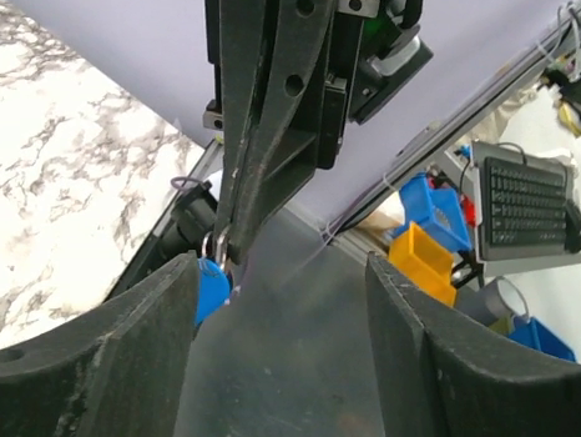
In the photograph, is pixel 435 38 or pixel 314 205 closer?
pixel 435 38

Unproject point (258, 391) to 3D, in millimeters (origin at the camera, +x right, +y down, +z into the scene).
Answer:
(-44, 242, 691)

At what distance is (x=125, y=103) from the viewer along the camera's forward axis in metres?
0.859

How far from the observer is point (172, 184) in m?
0.815

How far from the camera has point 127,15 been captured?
2.738 ft

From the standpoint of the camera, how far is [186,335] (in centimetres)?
13.0

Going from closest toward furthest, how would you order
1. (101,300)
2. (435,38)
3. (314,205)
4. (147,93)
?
(101,300)
(435,38)
(147,93)
(314,205)

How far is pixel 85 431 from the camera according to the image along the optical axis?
0.235 ft

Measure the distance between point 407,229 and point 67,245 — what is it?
2.430ft

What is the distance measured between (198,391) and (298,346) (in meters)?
0.202

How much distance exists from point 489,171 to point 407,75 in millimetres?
203

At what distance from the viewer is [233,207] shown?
0.695 ft

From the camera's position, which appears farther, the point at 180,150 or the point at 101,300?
the point at 180,150

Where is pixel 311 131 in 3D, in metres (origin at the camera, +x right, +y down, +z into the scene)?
(0.011, -0.044, 0.250)

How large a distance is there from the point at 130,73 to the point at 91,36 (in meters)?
0.088

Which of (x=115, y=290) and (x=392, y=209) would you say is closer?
(x=115, y=290)

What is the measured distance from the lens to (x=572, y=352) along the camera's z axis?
2.345m

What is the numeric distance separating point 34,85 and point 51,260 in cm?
30.8

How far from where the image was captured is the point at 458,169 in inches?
34.09

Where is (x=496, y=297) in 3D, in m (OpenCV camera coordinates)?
(1.133, 0.435, 2.657)

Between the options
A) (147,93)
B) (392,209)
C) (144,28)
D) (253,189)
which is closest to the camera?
(253,189)

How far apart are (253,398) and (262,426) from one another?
0.122 ft

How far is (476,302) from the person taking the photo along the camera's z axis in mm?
2740
